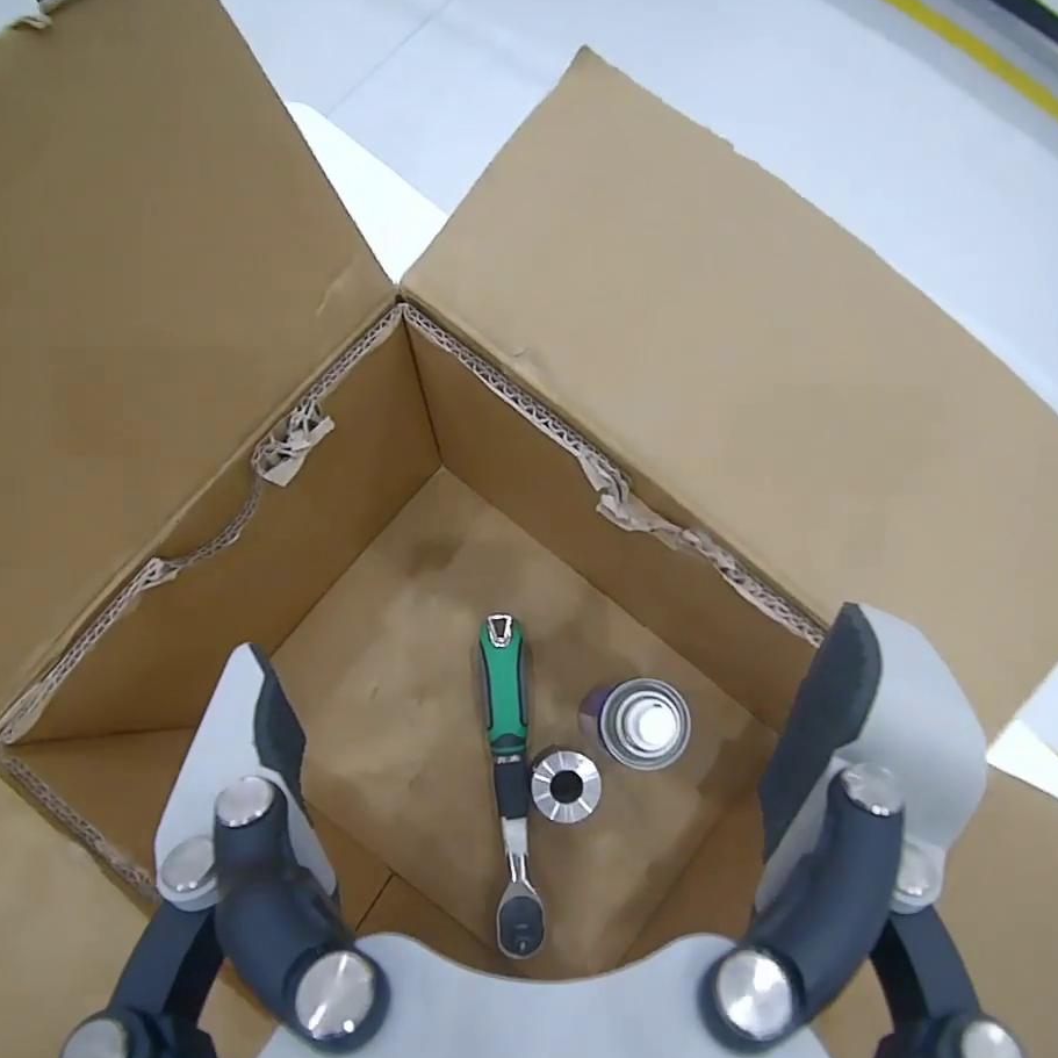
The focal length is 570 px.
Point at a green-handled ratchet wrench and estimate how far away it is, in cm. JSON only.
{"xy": [502, 645], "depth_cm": 33.5}
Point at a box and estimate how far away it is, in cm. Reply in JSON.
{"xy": [151, 419], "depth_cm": 18.0}
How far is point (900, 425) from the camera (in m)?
0.215
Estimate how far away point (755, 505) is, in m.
0.219
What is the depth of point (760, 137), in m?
1.230
